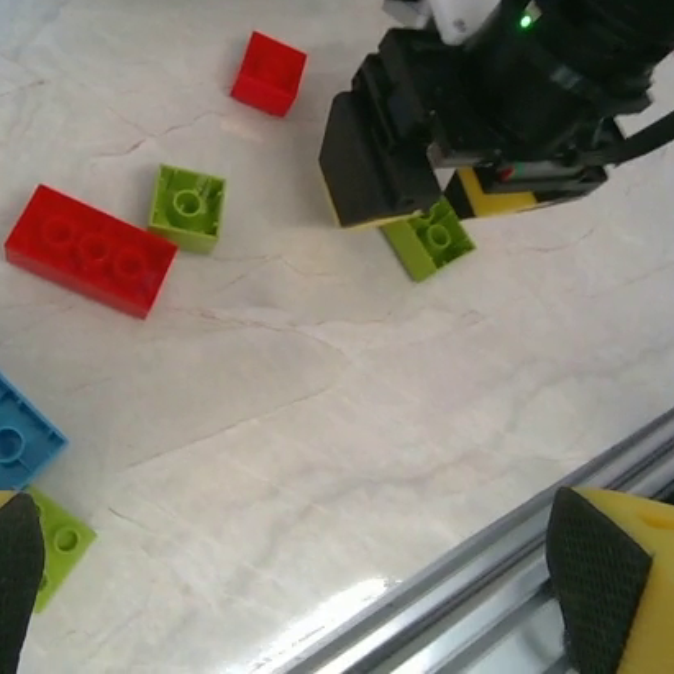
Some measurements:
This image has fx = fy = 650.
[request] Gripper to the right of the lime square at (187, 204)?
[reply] yep
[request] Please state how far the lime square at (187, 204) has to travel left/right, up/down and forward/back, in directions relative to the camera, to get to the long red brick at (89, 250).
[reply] 3.7 cm left, then 2.3 cm down, then 2.9 cm back
